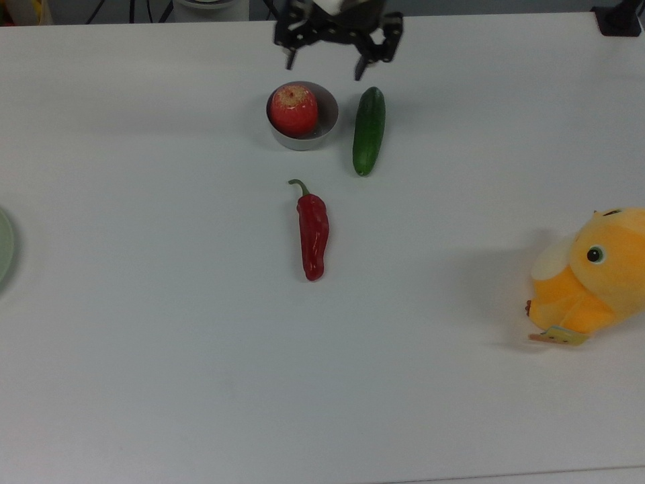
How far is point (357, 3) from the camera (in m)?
0.637
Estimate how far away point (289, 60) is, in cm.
76.7
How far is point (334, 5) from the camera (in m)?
0.586
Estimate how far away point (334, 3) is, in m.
0.582
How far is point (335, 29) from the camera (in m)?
0.697
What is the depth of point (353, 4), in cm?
64.0
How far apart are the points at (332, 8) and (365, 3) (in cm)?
6.7
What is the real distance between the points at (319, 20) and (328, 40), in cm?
3.5
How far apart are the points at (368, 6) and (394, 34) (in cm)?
8.0
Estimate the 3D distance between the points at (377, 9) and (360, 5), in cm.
2.7
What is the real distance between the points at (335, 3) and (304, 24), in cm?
15.2
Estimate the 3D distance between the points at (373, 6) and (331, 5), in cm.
8.3
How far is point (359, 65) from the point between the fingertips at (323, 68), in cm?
4.7
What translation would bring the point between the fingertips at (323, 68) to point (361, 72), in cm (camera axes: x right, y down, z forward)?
4.7, 0.9, -1.5
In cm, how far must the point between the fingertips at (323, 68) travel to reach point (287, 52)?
6.1
